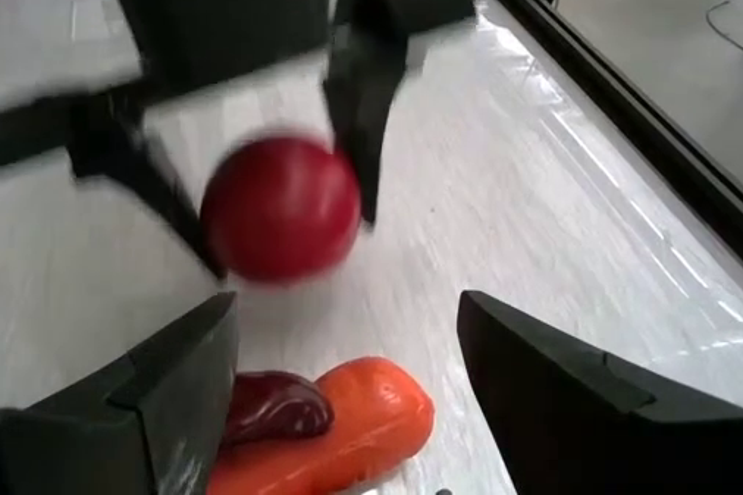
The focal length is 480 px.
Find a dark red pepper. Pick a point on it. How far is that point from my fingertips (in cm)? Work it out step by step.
Where the fingertips would meet: at (352, 318), depth ≈ 10.9 cm
Dark red pepper: at (281, 409), depth ≈ 15.9 cm
Ahead = object depth - fingertip depth = 15.9 - 10.9 = 5.0 cm
Right of the fingertips ≈ -1.9 cm
Down from the fingertips ≈ 3.9 cm
Distance = √(ahead² + right² + down²) = √(5.0² + (-1.9)² + 3.9²) = 6.6 cm
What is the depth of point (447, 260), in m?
0.26
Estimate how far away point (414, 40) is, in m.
0.17
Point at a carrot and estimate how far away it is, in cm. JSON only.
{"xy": [382, 406], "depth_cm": 17.5}
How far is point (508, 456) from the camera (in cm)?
8.6
